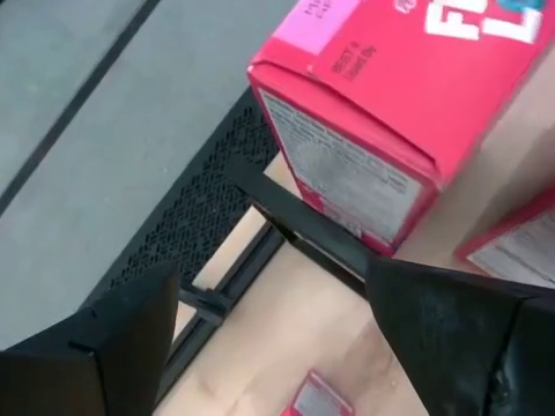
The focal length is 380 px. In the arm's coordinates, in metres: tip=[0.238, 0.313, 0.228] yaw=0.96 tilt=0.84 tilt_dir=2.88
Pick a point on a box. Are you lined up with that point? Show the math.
Box: at (540, 250)
Spot straight below the gripper: (350, 341)
Error right in the image ≈ 0.075 m
Error up in the image ≈ 0.006 m
Image right, in the arm's axes = (cos(yaw), sin(yaw)) = (cos(0.96), sin(0.96)) = (0.574, 0.819)
Image up, in the arm's axes = (-sin(yaw), cos(yaw)) = (-0.819, 0.574)
Move = error right × image right + error up × image up = 0.075 × (0.574, 0.819) + 0.006 × (-0.819, 0.574) = (0.038, 0.065) m
Target = tip + move = (0.238, 0.313) + (0.038, 0.065) = (0.276, 0.378) m
Distance to move = √(0.038² + 0.065²) = 0.075 m
Lined up (within 0.02 m)? 0.075 ≥ 0.02, so no
